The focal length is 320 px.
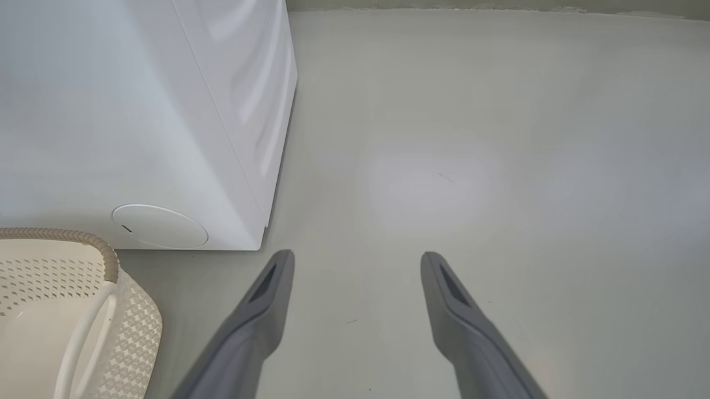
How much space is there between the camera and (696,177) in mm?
471

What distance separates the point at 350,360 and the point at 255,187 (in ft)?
0.750

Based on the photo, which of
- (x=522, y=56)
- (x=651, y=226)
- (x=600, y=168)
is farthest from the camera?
(x=522, y=56)

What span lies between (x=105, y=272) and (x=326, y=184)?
298 millimetres

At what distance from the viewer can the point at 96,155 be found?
0.268 m

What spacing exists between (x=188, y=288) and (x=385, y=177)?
1.035 ft

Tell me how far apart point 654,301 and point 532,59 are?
517mm

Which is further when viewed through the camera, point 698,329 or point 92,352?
point 698,329

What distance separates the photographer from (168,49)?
21.6cm

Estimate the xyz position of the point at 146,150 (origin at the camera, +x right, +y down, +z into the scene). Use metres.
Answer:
(-0.174, -0.041, 0.263)

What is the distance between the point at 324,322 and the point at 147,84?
29.1cm

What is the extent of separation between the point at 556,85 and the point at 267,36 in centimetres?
53.7

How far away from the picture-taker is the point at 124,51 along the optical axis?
194mm

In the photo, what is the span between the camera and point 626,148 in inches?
20.18

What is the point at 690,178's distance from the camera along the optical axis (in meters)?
0.470

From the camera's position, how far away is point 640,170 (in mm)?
483

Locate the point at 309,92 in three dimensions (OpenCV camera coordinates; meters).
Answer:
(-0.088, -0.211, 0.636)

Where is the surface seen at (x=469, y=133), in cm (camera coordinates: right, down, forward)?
(19.4, -11.0, 54.7)

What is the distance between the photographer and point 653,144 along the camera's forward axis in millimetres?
515

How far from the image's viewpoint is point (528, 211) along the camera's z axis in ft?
1.470

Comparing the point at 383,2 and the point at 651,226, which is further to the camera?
the point at 383,2

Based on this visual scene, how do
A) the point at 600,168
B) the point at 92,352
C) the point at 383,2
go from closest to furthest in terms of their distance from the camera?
the point at 92,352
the point at 600,168
the point at 383,2

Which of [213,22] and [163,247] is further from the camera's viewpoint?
[163,247]
